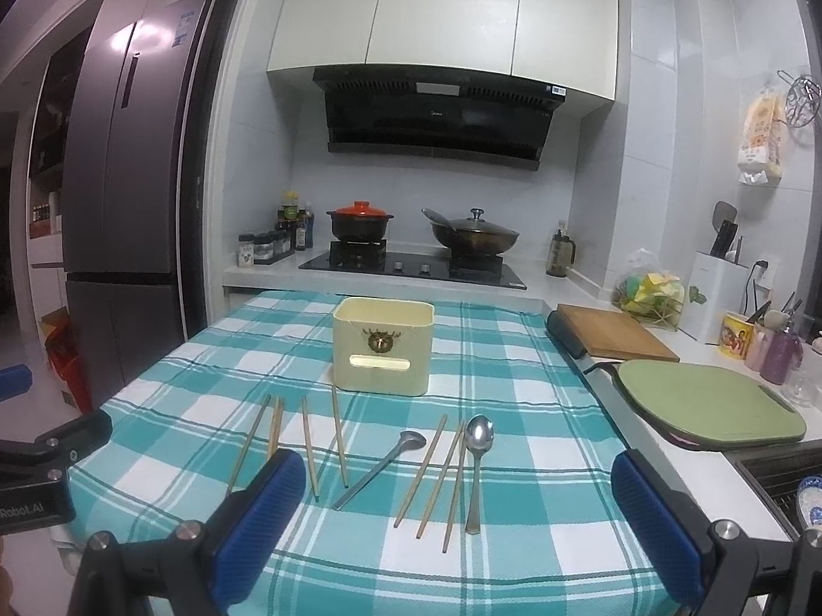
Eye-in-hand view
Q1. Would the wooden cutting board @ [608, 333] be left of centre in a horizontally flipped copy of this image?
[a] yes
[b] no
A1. [a] yes

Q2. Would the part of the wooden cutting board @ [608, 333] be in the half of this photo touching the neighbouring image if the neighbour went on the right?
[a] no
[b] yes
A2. [b] yes

